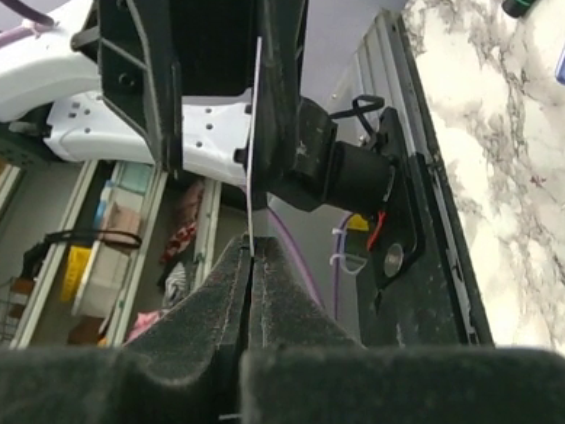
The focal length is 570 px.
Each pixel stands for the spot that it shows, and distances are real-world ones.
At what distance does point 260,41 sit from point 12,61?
31.3 centimetres

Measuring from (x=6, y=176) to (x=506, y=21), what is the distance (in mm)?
2505

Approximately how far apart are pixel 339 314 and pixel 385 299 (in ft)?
0.32

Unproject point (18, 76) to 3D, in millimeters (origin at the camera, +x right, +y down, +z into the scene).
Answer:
(-204, -105, 430)

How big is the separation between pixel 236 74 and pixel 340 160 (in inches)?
11.73

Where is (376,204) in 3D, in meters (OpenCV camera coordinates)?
(0.089, -0.008, 0.537)

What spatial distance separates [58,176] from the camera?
2.72 m

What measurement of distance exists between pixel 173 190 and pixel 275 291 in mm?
3053

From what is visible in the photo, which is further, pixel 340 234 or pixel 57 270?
pixel 57 270

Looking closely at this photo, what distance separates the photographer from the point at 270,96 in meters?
0.18

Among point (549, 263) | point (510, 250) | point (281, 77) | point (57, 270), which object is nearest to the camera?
point (281, 77)

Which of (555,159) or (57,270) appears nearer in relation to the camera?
(555,159)

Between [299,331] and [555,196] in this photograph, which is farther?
[555,196]

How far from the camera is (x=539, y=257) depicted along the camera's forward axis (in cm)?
34.4

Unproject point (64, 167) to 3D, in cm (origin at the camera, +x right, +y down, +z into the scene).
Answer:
(-106.3, -21.8, 276.1)

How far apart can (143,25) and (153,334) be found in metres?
0.12

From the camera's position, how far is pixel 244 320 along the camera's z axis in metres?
0.09

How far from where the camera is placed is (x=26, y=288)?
7.592ft

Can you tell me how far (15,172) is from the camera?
100.62 inches

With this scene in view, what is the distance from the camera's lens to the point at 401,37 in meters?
0.65

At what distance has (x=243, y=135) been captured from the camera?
19.36 inches

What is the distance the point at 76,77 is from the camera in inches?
16.32

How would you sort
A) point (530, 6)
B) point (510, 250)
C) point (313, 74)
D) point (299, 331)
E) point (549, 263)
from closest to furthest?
point (299, 331) → point (549, 263) → point (510, 250) → point (530, 6) → point (313, 74)
